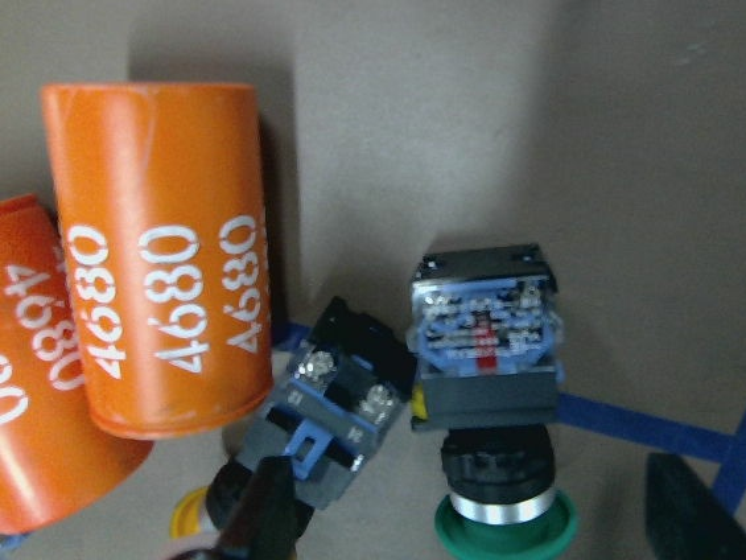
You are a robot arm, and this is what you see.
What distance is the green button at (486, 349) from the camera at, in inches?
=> Somewhere near 5.7 inches.
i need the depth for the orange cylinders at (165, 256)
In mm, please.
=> Maybe 132 millimetres.
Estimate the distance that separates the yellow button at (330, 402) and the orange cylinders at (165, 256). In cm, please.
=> roughly 5.1 centimetres
